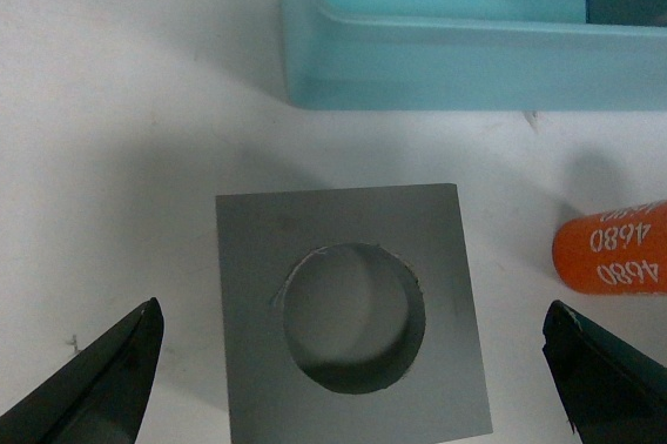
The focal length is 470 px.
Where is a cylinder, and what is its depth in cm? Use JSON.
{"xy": [619, 251], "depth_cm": 22.2}
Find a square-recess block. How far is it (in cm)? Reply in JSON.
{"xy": [355, 355], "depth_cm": 16.7}
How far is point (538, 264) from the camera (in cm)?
26.5
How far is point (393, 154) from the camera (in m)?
0.261
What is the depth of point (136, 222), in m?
0.231
